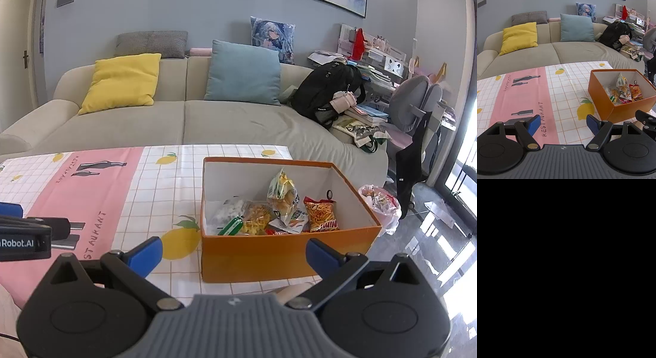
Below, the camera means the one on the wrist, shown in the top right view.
Check if the open orange cardboard box at (632, 108) is closer to camera than the desk at (524, 99).
[a] No
[b] Yes
b
Check if the surface at (526, 28) is closer to camera than the snack packets at (623, 91).
[a] Yes
[b] No
b
Check if the surface at (555, 65) is closer to camera than the surface at (533, 75).
[a] No
[b] Yes
a
Check if the surface at (567, 98) is closer to camera than the surface at (508, 43).
[a] Yes
[b] No
a
Check if the surface at (573, 73) is closer to camera than the surface at (631, 71).
[a] No
[b] Yes
a
Between the snack packets at (623, 91) and the open orange cardboard box at (632, 108), how far is it?
[a] 0.091m
[b] 0.139m
b
